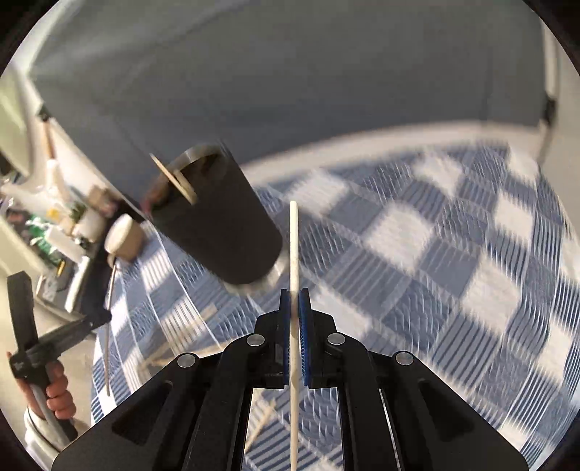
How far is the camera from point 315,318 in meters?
0.098

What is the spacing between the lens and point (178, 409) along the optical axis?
4.5cm

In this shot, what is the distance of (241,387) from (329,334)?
1.70 inches

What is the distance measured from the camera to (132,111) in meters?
0.304

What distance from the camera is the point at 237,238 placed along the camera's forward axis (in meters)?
0.216

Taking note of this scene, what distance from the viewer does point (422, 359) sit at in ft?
0.579

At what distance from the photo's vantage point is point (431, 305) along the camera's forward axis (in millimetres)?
203

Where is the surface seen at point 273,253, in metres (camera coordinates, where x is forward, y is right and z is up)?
(0.270, -0.020, -0.015)

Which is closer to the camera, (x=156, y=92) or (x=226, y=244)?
(x=226, y=244)

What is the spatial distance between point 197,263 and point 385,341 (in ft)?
0.998

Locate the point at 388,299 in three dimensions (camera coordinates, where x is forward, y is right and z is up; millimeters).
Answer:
(226, 110, -64)

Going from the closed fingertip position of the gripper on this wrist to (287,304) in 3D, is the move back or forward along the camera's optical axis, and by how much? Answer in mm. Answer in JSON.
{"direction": "back", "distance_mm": 20}

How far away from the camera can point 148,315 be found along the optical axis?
32.7 centimetres

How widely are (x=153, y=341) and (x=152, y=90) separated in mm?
439

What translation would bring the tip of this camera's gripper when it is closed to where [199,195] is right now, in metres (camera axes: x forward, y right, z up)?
(0.037, -0.073, 0.074)

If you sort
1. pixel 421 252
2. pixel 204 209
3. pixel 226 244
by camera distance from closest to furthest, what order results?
pixel 204 209 → pixel 226 244 → pixel 421 252

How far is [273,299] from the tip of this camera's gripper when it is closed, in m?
0.152

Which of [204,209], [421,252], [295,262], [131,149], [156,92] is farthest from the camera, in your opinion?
[131,149]

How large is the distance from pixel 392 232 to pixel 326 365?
9.26 inches

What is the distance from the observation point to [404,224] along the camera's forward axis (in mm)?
266

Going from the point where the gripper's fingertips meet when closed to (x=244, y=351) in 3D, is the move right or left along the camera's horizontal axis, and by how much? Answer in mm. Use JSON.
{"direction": "left", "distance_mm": 17}

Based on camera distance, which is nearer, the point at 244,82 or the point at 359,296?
the point at 359,296

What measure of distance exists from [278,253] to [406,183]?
21.6 cm

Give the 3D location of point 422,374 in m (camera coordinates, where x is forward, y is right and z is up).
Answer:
(0.057, 0.046, -0.045)

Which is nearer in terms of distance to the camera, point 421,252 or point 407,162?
point 421,252

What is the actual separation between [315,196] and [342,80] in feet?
0.670

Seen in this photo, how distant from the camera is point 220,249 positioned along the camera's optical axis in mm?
213
